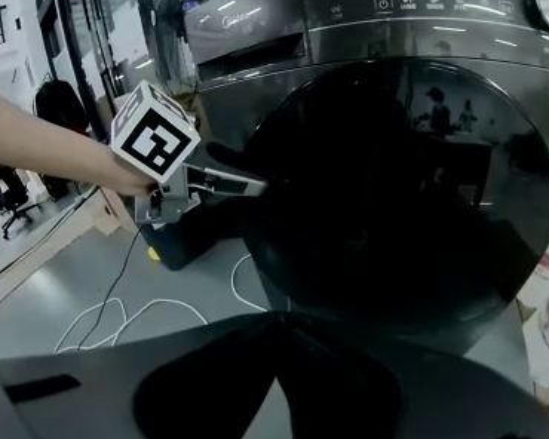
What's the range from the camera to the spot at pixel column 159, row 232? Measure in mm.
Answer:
898 millimeters
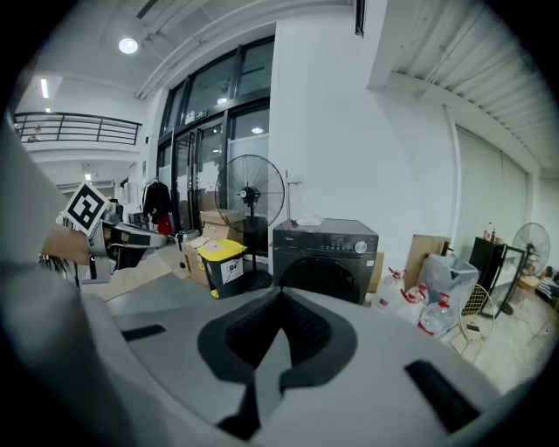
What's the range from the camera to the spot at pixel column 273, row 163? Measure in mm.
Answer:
1473 millimeters
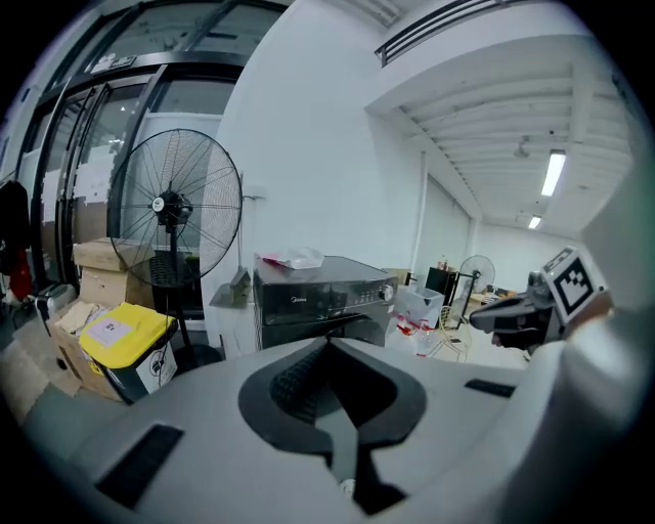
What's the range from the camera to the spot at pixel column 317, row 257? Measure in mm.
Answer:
676 millimeters
